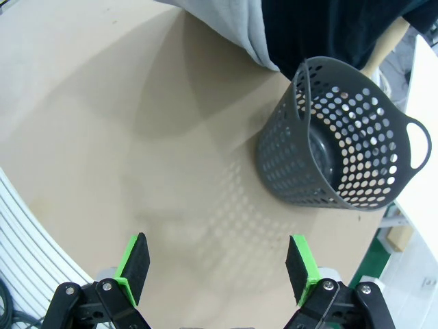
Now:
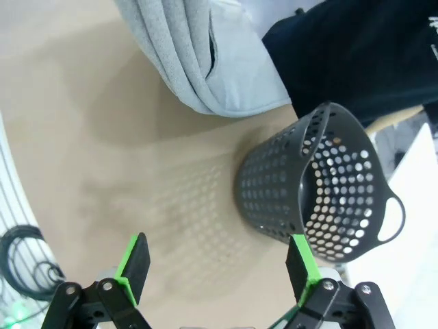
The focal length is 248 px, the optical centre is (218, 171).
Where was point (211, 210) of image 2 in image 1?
[245, 204]
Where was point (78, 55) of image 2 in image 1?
[66, 117]
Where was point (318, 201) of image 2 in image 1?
[344, 154]
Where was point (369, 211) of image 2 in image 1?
[393, 144]
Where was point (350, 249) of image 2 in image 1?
[389, 189]
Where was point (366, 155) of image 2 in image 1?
[369, 93]
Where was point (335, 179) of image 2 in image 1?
[350, 126]
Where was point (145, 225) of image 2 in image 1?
[189, 241]
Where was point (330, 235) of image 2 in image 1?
[367, 182]
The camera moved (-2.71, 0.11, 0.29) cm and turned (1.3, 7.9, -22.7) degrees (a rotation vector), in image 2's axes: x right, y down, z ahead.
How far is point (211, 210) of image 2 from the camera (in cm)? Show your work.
In image 1: (245, 204)
Lens distortion: small
Without the rotation = (245, 204) rotated by (-1.3, -7.9, 22.7) degrees = (196, 211)
Parallax in x = 196 − 211 = -15 px
Pixels from centre = 196 − 218 = -22 px
Depth = (focal length × move right − pixels from centre × move ahead) ÷ parallax = (248 × (-2.71) − (-22) × 0.29) ÷ (-15) = (-672.08 − (-6.38)) ÷ (-15) = -665.7 ÷ (-15) = 44.4 cm
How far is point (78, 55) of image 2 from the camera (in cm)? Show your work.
In image 1: (66, 117)
Lens distortion: too large to triangulate
Depth ≈ 36.7 cm
